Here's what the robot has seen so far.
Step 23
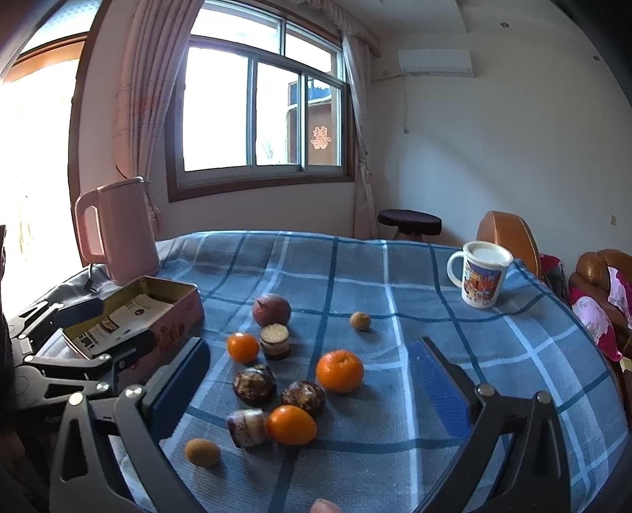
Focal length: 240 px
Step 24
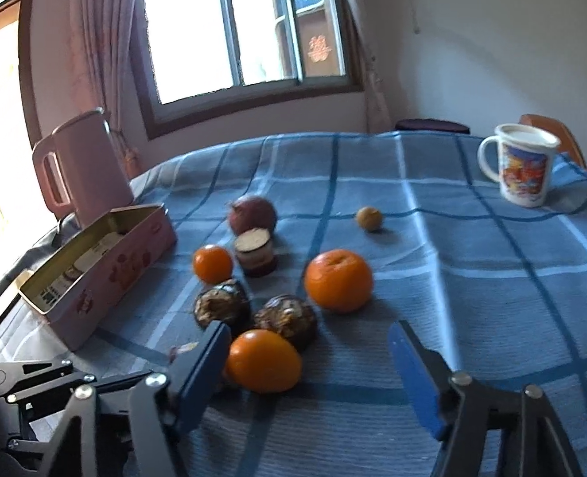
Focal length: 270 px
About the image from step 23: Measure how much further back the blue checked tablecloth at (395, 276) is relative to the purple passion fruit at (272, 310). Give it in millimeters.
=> 145 millimeters
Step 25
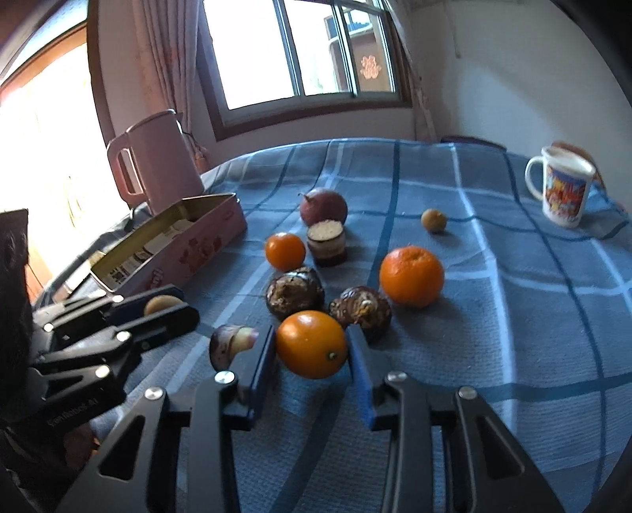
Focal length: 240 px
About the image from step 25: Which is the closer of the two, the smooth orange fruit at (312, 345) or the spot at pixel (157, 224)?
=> the smooth orange fruit at (312, 345)
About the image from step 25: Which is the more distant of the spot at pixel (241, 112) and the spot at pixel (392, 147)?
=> the spot at pixel (241, 112)
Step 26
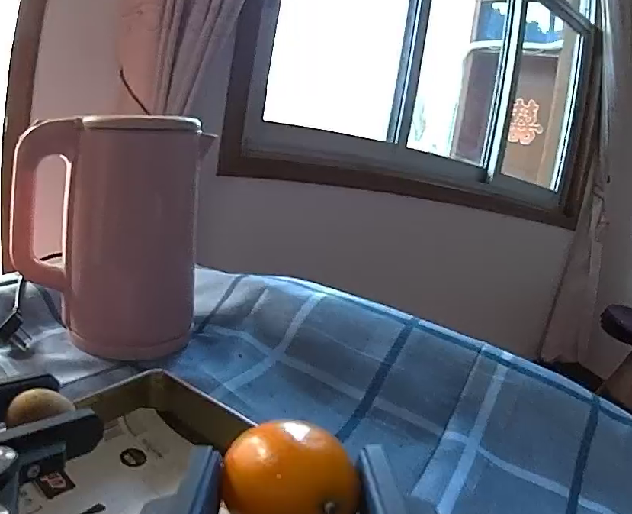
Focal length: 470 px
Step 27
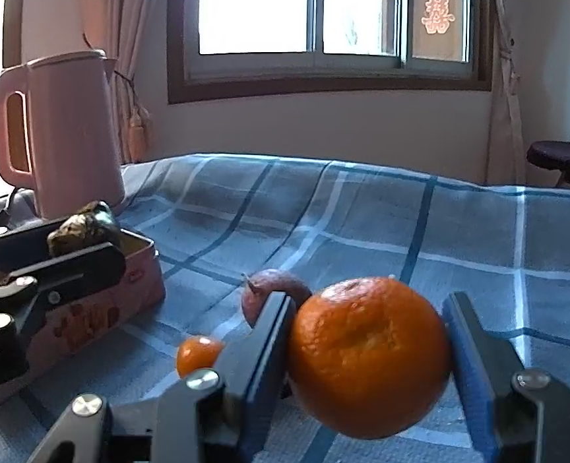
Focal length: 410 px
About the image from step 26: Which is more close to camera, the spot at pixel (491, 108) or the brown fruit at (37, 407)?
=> the brown fruit at (37, 407)
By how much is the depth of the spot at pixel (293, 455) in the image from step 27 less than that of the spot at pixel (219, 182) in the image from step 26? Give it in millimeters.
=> 1011 millimeters
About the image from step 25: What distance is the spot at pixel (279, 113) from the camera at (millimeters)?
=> 1188 millimeters
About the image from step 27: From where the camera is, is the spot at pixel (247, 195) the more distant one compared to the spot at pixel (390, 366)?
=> yes
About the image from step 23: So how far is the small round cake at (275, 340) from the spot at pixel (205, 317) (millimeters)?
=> 147 millimeters
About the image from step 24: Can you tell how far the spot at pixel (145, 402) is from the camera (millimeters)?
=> 60 millimeters
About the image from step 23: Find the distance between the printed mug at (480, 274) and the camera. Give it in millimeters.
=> 325 millimeters
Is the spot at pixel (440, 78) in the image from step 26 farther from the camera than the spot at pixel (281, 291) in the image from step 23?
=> yes
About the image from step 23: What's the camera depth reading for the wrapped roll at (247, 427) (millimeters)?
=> 154 millimeters
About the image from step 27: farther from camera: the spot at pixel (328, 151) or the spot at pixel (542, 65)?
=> the spot at pixel (542, 65)
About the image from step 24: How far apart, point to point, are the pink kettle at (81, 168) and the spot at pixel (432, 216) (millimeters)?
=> 572 millimeters
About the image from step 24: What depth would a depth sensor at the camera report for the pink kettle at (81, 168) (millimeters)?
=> 383 millimeters
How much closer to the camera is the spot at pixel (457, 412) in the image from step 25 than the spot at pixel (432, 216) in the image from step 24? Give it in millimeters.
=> 211 millimeters
